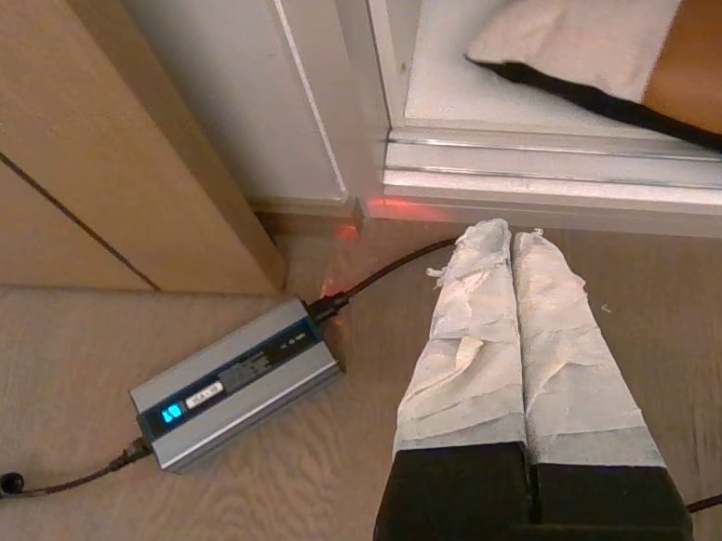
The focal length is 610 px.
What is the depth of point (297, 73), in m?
0.553
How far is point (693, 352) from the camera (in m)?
0.719
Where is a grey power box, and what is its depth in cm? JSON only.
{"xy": [211, 397], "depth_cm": 65.7}
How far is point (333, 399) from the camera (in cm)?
70.7
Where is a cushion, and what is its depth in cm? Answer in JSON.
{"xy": [671, 22], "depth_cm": 66.7}
